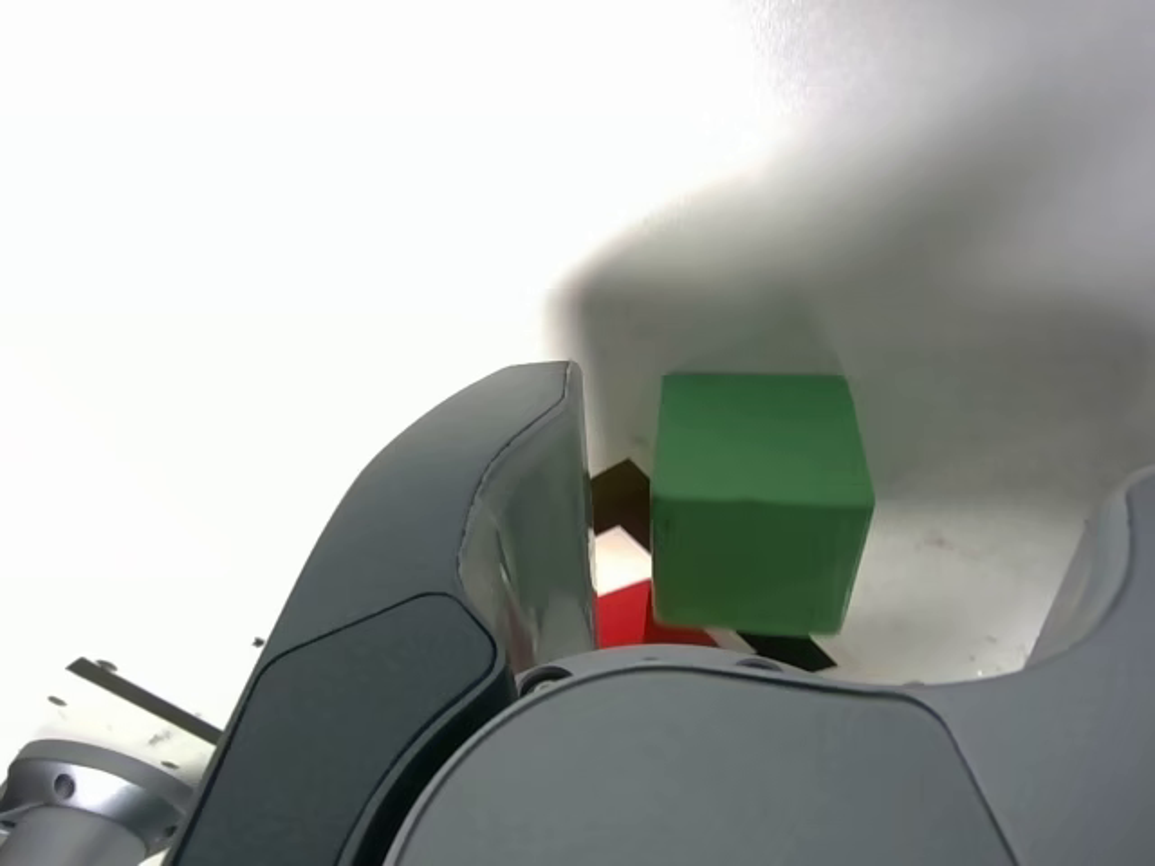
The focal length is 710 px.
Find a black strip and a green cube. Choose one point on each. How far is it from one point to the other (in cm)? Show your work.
Black strip: pixel (91, 672), depth ≈ 31.0 cm
Green cube: pixel (764, 497), depth ≈ 12.7 cm
Gap in the image plane ≈ 26.5 cm
Depth gap = 31.0 − 12.7 = 18.3 cm
Distance = √(gap in the image plane² + depth gap²) = √(26.5² + 18.3²) = 32.2 cm
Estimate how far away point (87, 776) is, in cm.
36.2
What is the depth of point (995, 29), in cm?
10.9
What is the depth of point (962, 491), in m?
0.169
